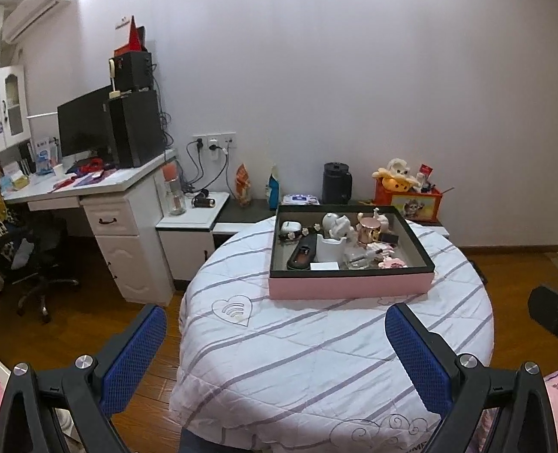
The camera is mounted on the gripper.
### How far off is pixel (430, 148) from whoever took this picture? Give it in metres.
About 1.268 m from the camera.

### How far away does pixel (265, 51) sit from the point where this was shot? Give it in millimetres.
Roughly 1112 mm.

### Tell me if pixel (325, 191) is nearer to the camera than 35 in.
no

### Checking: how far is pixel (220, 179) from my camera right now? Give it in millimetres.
I'd estimate 1474 mm.

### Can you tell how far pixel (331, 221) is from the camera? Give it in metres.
It's roughly 0.554 m from the lens.

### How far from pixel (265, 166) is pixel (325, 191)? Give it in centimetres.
I'd say 35.4 cm.

